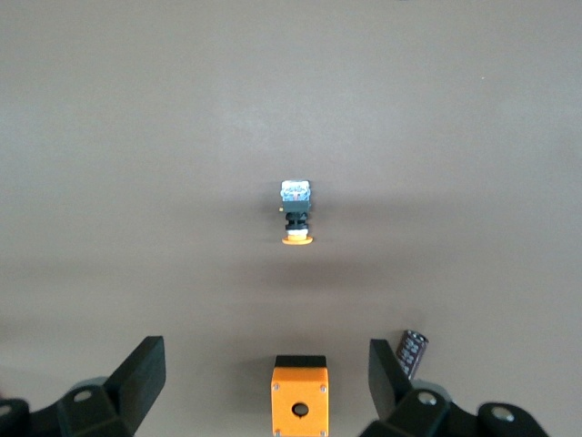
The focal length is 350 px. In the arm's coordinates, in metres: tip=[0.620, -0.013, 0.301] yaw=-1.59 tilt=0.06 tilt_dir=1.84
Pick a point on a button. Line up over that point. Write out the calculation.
Button: at (296, 213)
Where the gripper would land: (295, 237)
Error right in the image ≈ 0.002 m
Error up in the image ≈ 0.030 m
Image right, in the arm's axes = (cos(yaw), sin(yaw)) = (cos(-1.59), sin(-1.59)) = (-0.019, -1.000)
Image up, in the arm's axes = (-sin(yaw), cos(yaw)) = (1.000, -0.019)
Move = error right × image right + error up × image up = 0.002 × (-0.019, -1.000) + 0.030 × (1.000, -0.019) = (0.030, -0.003) m
New position = tip + move = (0.620, -0.013) + (0.030, -0.003) = (0.650, -0.016) m
Length of the move = √(0.030² + (-0.003)²) = 0.030 m
Lined up before the move (within 0.02 m)? 0.030 ≥ 0.02, so no
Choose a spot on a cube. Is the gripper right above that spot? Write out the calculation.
Cube: at (298, 397)
Where the gripper would land: (295, 237)
Error right in the image ≈ 0.003 m
Error up in the image ≈ -0.198 m
Image right, in the arm's axes = (cos(yaw), sin(yaw)) = (cos(-1.59), sin(-1.59)) = (-0.019, -1.000)
Image up, in the arm's axes = (-sin(yaw), cos(yaw)) = (1.000, -0.019)
Move = error right × image right + error up × image up = 0.003 × (-0.019, -1.000) + (-0.198) × (1.000, -0.019) = (-0.198, 0.001) m
New position = tip + move = (0.620, -0.013) + (-0.198, 0.001) = (0.422, -0.012) m
Length of the move = √((-0.198)² + 0.001²) = 0.198 m
Lined up (within 0.02 m)? 0.198 ≥ 0.02, so no
